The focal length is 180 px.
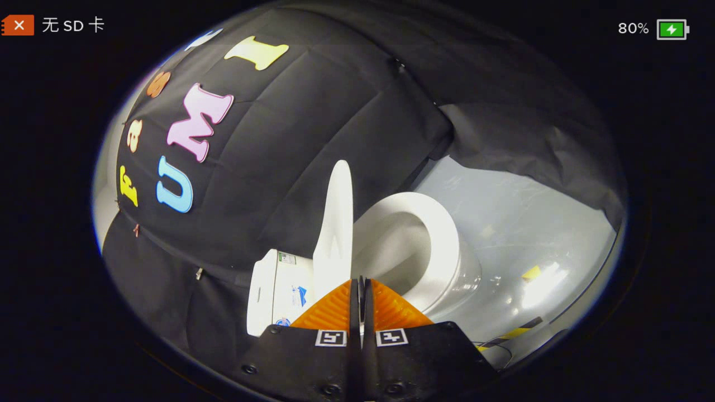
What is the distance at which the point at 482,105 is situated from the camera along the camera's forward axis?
1.676 ft

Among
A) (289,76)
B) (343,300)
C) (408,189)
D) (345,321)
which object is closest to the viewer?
(345,321)

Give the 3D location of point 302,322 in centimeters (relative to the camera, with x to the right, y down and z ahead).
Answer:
(-3.3, 7.6, 7.3)

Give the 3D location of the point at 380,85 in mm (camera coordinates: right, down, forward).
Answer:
(82, -617, 651)

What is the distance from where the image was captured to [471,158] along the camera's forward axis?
81.1 cm

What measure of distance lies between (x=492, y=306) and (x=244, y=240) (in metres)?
1.250

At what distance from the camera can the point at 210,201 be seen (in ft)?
2.209

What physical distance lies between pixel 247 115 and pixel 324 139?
1.229 ft

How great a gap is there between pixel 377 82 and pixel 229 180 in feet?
2.817

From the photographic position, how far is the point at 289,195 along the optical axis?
839mm

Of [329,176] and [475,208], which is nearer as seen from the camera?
[475,208]

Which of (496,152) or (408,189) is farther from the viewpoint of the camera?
(408,189)

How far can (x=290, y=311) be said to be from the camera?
382 millimetres

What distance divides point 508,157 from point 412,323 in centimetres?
84.8

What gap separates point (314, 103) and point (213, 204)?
0.756m

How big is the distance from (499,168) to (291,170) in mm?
977

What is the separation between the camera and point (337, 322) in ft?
0.251

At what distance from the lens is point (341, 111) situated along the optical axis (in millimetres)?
681

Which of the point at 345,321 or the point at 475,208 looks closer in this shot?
the point at 345,321

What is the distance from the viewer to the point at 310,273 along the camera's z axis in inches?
22.22

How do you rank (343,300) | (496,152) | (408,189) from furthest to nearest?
(408,189)
(496,152)
(343,300)

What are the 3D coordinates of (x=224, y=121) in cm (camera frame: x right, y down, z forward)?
(-58.3, -39.4, 50.3)

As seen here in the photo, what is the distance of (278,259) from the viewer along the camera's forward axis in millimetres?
542
